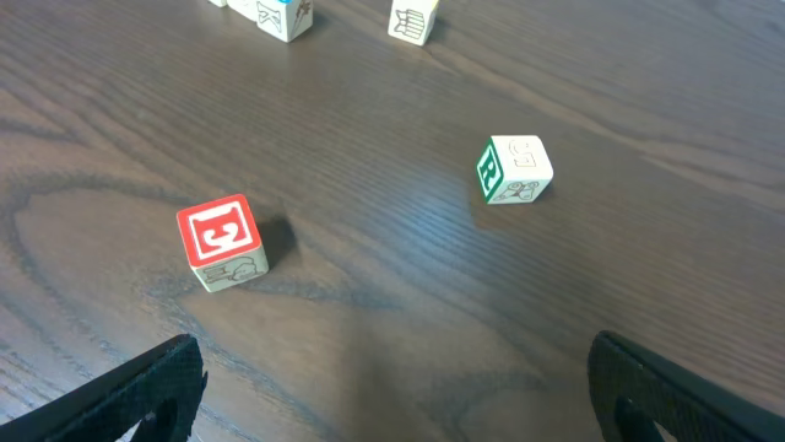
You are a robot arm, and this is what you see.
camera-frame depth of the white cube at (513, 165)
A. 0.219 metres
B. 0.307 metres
A
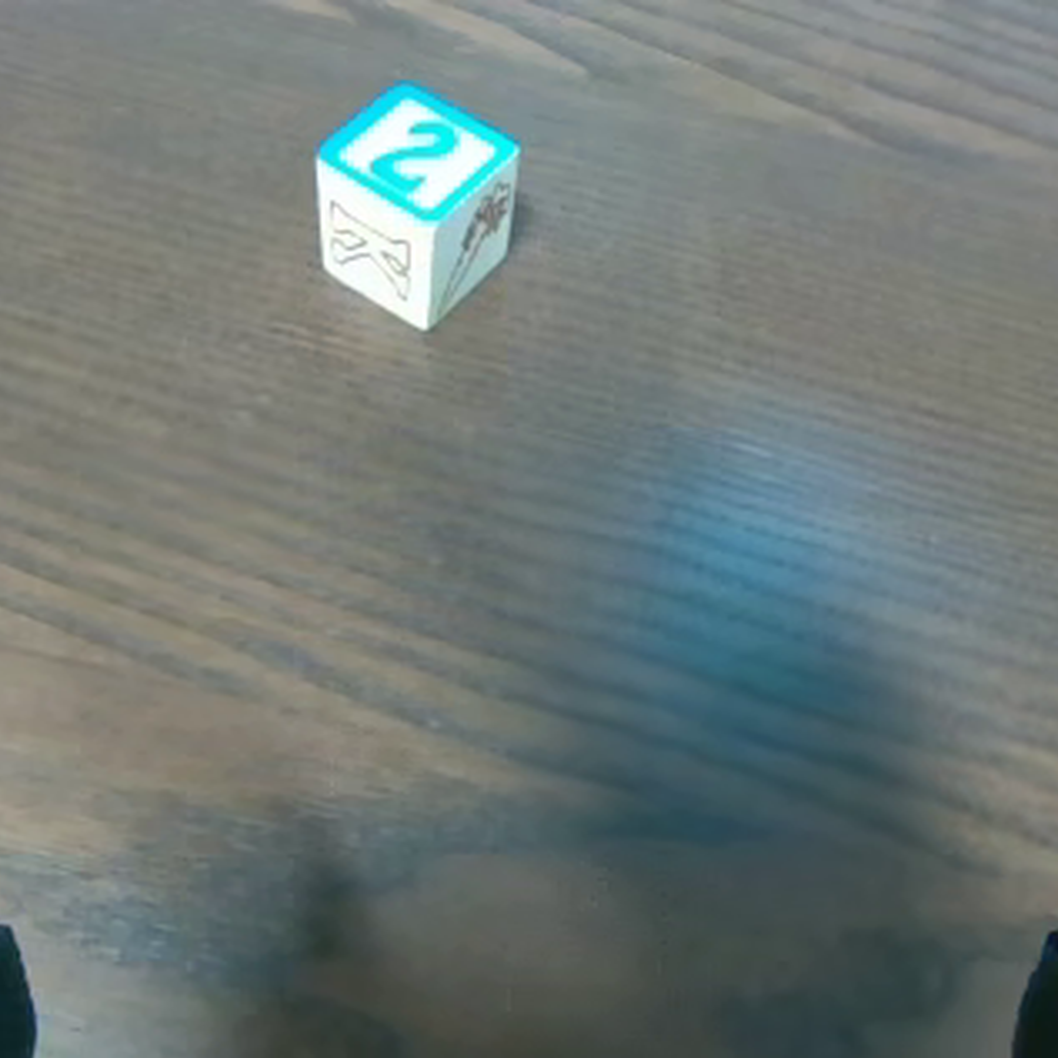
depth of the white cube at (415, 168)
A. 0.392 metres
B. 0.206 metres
B
